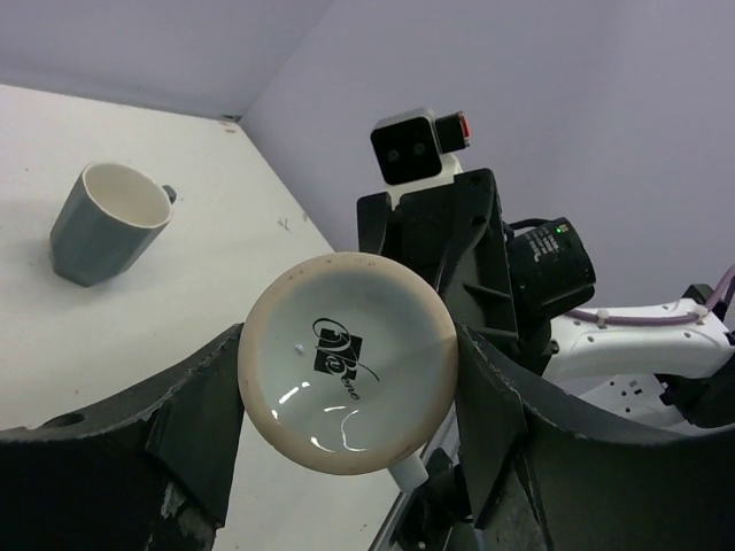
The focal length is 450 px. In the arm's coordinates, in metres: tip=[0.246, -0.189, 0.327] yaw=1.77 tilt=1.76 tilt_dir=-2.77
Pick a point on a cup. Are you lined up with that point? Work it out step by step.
Cup: at (93, 251)
Going straight down, the gripper lands at: (350, 353)
Error right in the picture ≈ -0.112 m
Error up in the picture ≈ 0.246 m
Picture right, in the arm's axes = (cos(yaw), sin(yaw)) = (cos(1.77), sin(1.77)) = (-0.198, 0.980)
Picture up, in the arm's axes = (-sin(yaw), cos(yaw)) = (-0.980, -0.198)
Move = error right × picture right + error up × picture up = -0.112 × (-0.198, 0.980) + 0.246 × (-0.980, -0.198) = (-0.219, -0.158) m
Target = tip + move = (0.246, -0.189) + (-0.219, -0.158) = (0.027, -0.347) m
Distance to move = √((-0.219)² + (-0.158)²) = 0.270 m
Lined up (within 0.02 m)? 0.270 ≥ 0.02, so no
